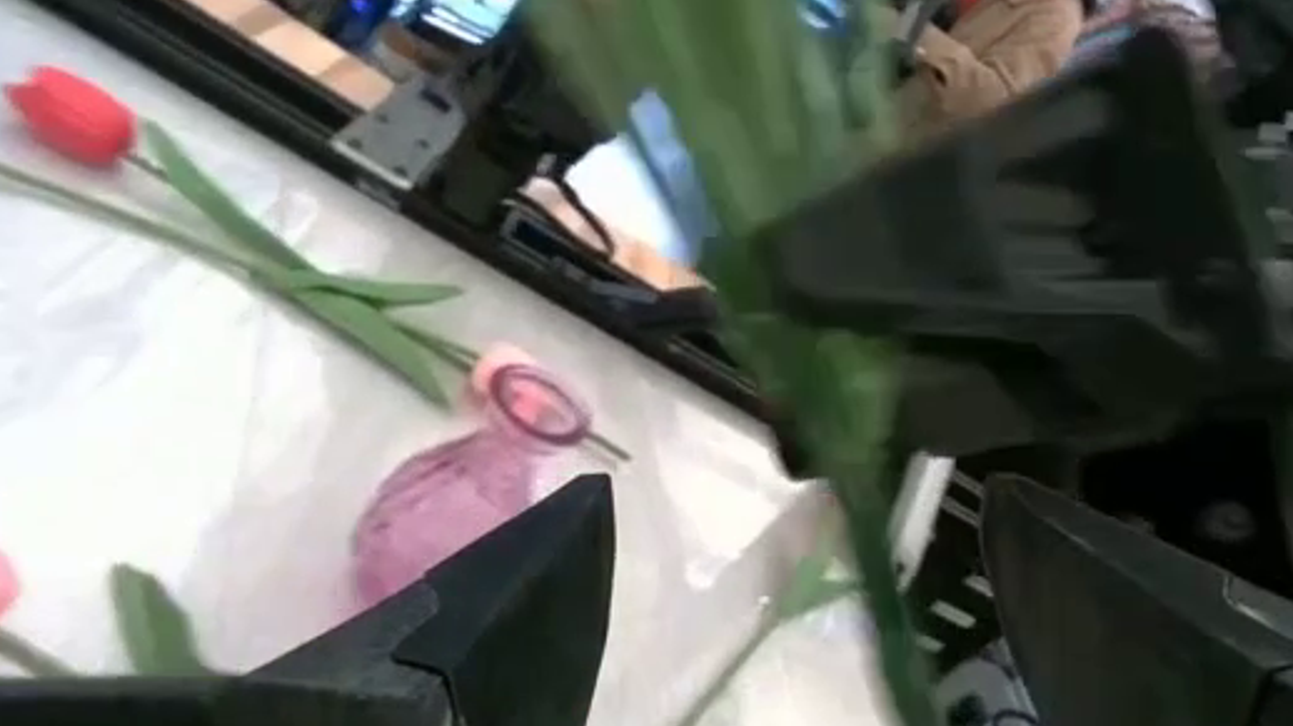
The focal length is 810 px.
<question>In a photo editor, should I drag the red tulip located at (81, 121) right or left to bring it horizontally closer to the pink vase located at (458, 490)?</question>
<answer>right</answer>
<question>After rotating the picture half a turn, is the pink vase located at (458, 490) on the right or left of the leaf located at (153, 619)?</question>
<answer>left</answer>
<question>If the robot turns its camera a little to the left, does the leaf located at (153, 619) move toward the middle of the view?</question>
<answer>yes</answer>
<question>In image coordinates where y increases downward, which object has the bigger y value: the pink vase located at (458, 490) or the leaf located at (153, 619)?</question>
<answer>the leaf</answer>
